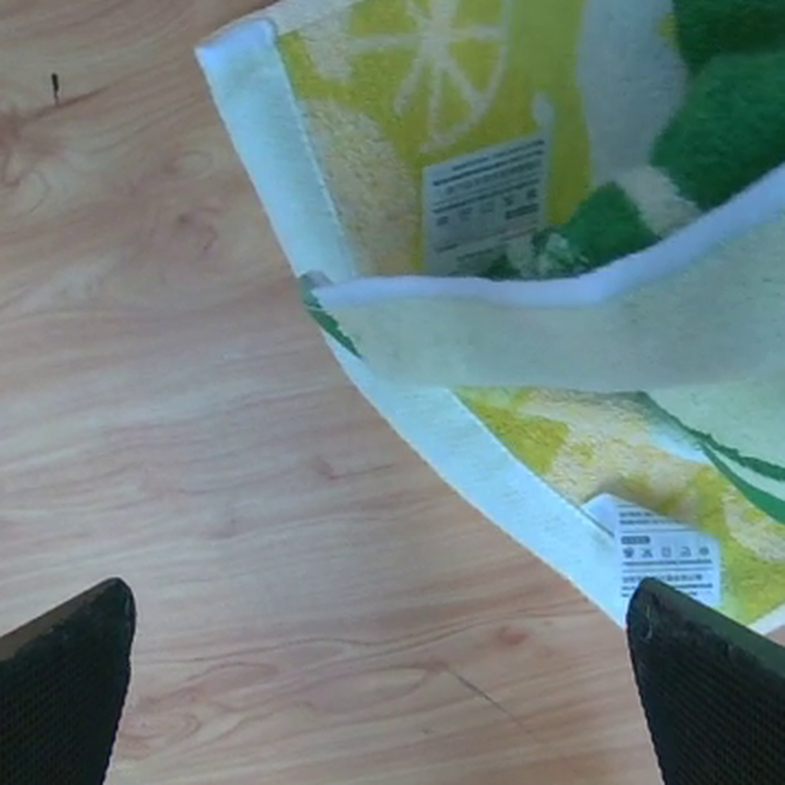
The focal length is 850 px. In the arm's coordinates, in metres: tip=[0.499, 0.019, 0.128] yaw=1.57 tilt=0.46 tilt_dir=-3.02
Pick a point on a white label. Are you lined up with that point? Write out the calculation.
White label: at (486, 195)
Spot straight below the gripper: (404, 409)
Error right in the image ≈ 0.020 m
Error up in the image ≈ 0.059 m
Image right, in the arm's axes = (cos(yaw), sin(yaw)) = (cos(1.57), sin(1.57)) = (0.001, 1.000)
Image up, in the arm's axes = (-sin(yaw), cos(yaw)) = (-1.000, 0.001)
Move = error right · image right + error up · image up = 0.020 · (0.001, 1.000) + 0.059 · (-1.000, 0.001) = (-0.059, 0.020) m
Goal = tip + move = (0.499, 0.019) + (-0.059, 0.020) = (0.440, 0.039) m
Distance to move = √((-0.059)² + 0.020²) = 0.062 m
Lined up (within 0.02 m)? 0.062 ≥ 0.02, so no
